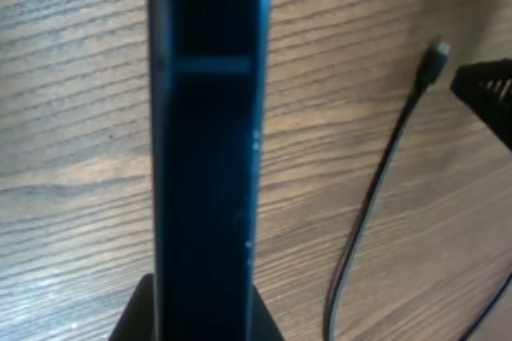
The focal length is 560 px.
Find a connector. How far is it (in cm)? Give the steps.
Position in the image: (430, 66)
Opposite edges: (419, 90), (443, 42)
Apparent span = sqrt((443 - 419)^2 + (90 - 42)^2) = 54 px
True span: about 3.4 cm
Depth = focal length * true span / apparent span = 560 * 3.4 / 54 = 35.3 cm
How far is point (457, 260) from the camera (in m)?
0.435
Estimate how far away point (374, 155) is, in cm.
35.4
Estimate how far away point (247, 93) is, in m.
0.055
